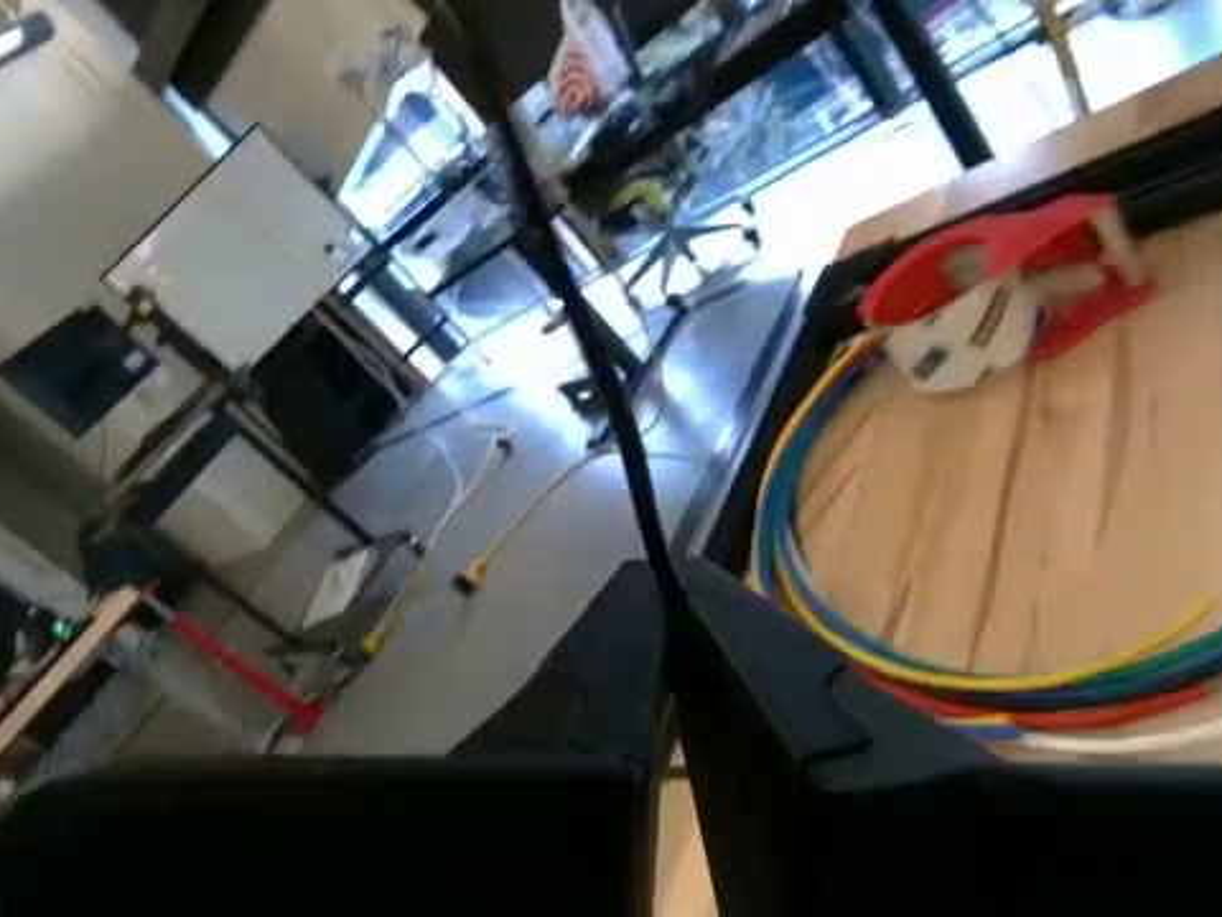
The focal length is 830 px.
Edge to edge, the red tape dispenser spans 9 centimeters.
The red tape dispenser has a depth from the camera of 42 centimeters.
